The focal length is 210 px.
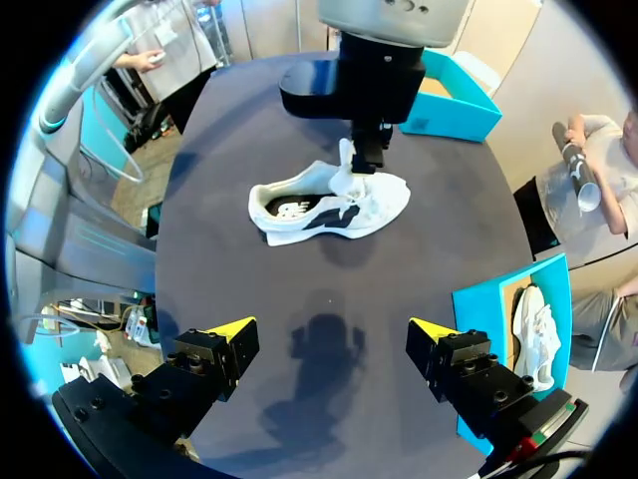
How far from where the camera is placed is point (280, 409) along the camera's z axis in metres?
0.300

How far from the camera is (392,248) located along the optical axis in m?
0.391

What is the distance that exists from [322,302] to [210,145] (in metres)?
0.495

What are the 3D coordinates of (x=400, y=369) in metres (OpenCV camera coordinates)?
(0.126, 0.233, 0.330)

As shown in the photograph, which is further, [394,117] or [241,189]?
[241,189]

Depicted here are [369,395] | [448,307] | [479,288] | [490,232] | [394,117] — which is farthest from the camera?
[490,232]

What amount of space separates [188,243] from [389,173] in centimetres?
46.9

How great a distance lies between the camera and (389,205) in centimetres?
35.9

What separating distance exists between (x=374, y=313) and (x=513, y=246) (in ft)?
1.394

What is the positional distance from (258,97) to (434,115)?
1.686 ft

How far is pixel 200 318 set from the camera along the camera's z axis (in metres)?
0.339

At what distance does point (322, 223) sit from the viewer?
0.337m

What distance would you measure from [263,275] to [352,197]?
21.1 centimetres

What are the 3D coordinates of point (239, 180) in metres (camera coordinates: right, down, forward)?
(-0.209, -0.146, 0.422)

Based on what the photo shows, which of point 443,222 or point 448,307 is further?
point 443,222

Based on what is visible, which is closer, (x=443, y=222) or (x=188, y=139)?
(x=443, y=222)

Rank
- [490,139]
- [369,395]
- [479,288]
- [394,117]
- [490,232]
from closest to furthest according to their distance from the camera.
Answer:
[394,117]
[479,288]
[369,395]
[490,232]
[490,139]

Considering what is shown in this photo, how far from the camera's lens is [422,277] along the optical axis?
1.238ft

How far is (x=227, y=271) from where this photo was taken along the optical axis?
368 millimetres

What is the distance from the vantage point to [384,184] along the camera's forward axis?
14.15 inches

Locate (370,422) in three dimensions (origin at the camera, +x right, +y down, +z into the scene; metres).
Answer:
(0.073, 0.346, 0.297)

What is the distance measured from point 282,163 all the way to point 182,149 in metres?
0.341

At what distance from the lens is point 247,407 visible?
29.6cm
